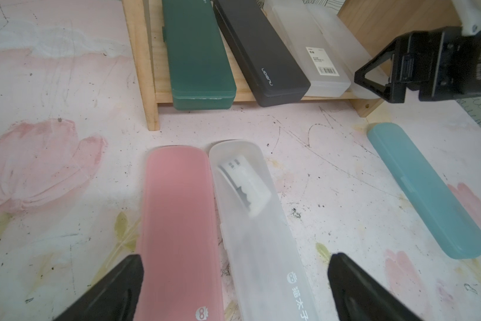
finger-to-frosted case near (256,241) gap (inches)	6
gripper tip distance to the pink case near (179,225) (inches)	5
